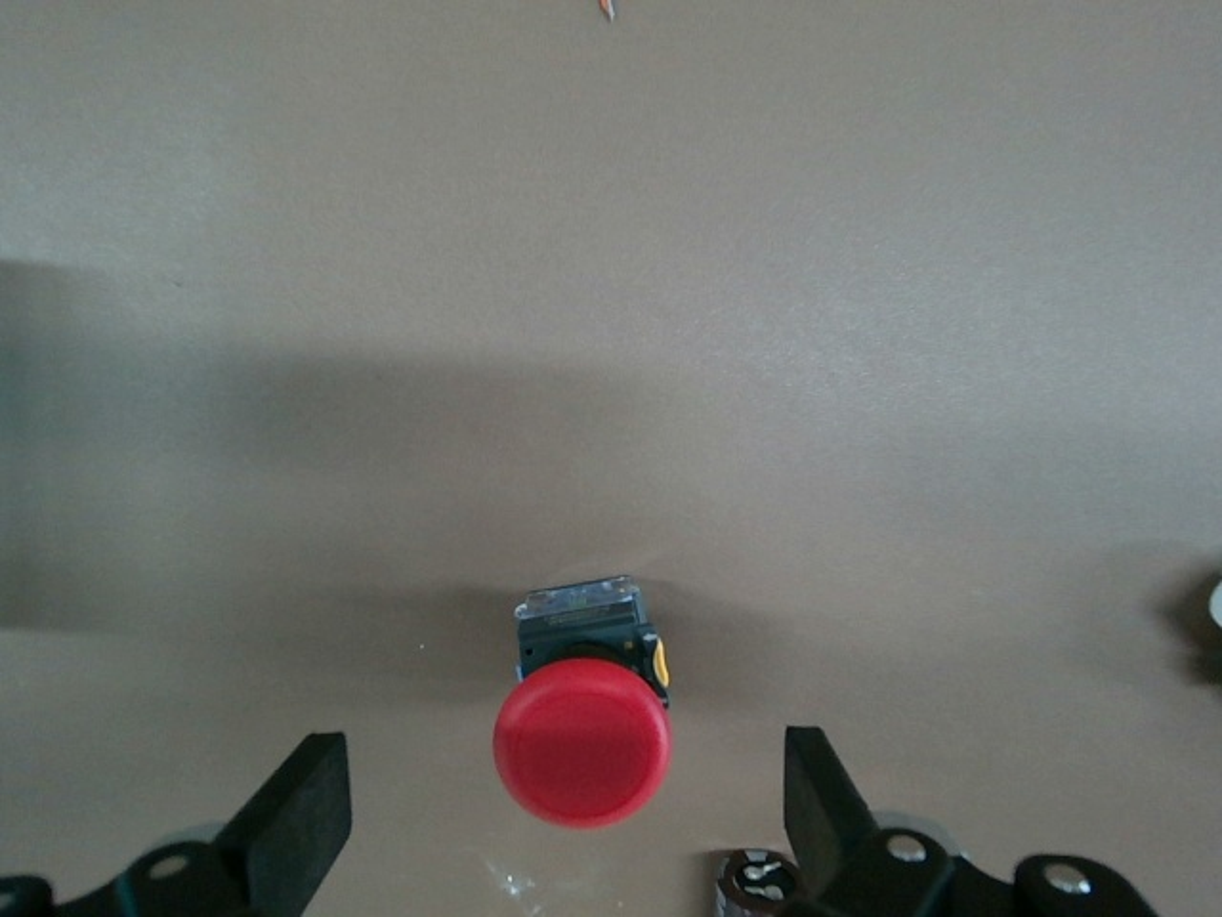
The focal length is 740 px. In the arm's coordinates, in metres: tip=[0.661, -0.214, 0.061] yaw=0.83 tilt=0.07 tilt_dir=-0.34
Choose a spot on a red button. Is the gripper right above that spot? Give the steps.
Red button: pixel (579, 742)
Going straight down, the gripper lands at: (570, 746)
Error right in the picture: about 0.002 m
Error up in the picture: about 0.005 m
Picture right, in the arm's axes = (cos(yaw), sin(yaw)) = (cos(0.83), sin(0.83)) = (0.675, 0.738)
Picture up, in the arm's axes = (-sin(yaw), cos(yaw)) = (-0.738, 0.675)
Move = error right * picture right + error up * picture up = 0.002 * (0.675, 0.738) + 0.005 * (-0.738, 0.675) = (-0.002, 0.005) m
Goal = tip + move = (0.661, -0.214) + (-0.002, 0.005) = (0.659, -0.209) m
Distance to move = sqrt((-0.002)^2 + 0.005^2) = 0.005 m
Lined up (within 0.02 m)? 0.005 < 0.02, so yes
